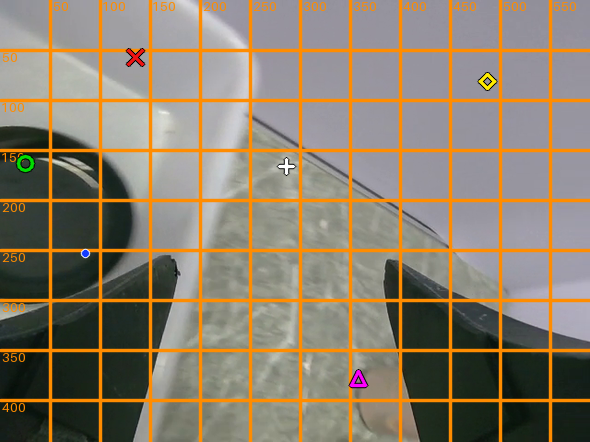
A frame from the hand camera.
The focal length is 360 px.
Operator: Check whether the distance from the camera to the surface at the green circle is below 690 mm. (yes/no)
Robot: Yes.
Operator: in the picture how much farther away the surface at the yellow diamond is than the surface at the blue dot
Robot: By about 92 mm.
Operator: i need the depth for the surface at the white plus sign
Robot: About 522 mm from the camera.
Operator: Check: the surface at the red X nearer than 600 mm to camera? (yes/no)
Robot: Yes.
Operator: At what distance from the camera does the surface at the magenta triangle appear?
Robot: I'd estimate 489 mm.
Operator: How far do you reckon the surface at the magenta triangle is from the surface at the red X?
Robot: My estimate is 471 mm.
